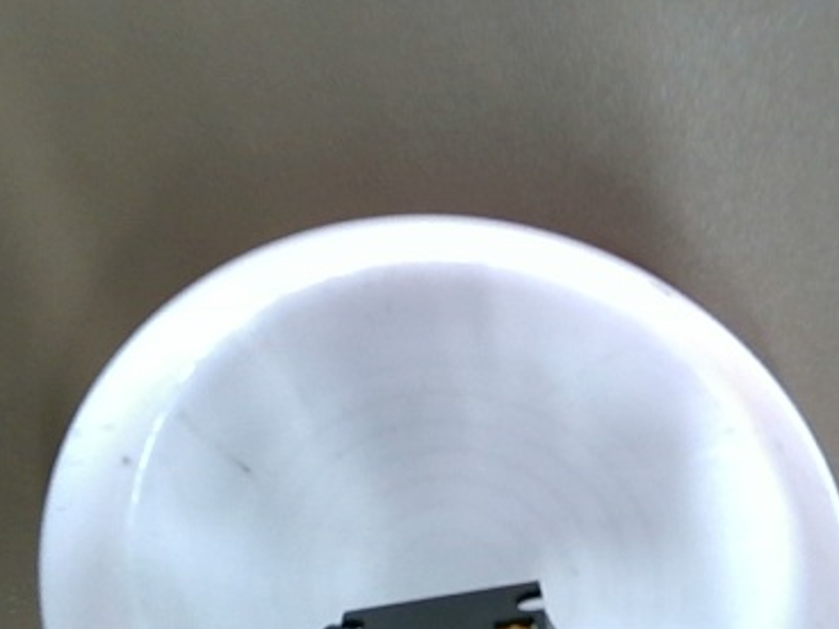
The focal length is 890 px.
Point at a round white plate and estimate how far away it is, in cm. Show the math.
Location: (391, 409)
Edges: (49, 493), (838, 499)
Size in pixels = √((838 - 49)² + (499 - 493)²) = 789 px
Actual size ≈ 17.4 cm
Distance = focal length × actual size / size in pixels = 890 × 17.4 / 789 = 19.6 cm
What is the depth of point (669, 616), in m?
0.20
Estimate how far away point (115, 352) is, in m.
0.20
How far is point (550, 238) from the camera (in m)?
0.18
